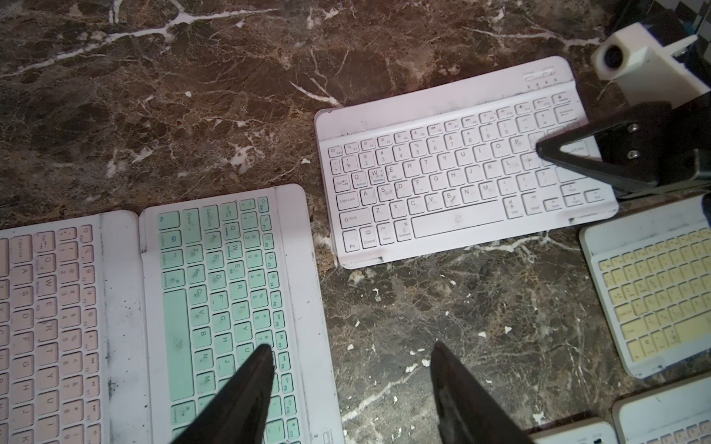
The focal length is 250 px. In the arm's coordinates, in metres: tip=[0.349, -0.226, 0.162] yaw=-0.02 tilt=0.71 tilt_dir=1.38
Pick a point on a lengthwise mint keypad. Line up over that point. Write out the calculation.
Lengthwise mint keypad: pixel (220, 278)
Going straight down, the gripper lands at: (328, 309)
Error right in the image: about -0.097 m
Error up in the image: about 0.028 m
Image right, in the arm's axes = (cos(yaw), sin(yaw)) = (cos(-0.02), sin(-0.02)) = (1.000, -0.020)
Image up, in the arm's axes = (-sin(yaw), cos(yaw)) = (0.020, 1.000)
Move = error right * image right + error up * image up = -0.097 * (1.000, -0.020) + 0.028 * (0.020, 1.000) = (-0.096, 0.030) m
Target = tip + move = (0.349, -0.226) + (-0.096, 0.030) = (0.253, -0.196) m
Distance to move = sqrt((-0.096)^2 + 0.030^2) = 0.101 m
Already lined up (within 0.02 m)? 0.101 >= 0.02, so no
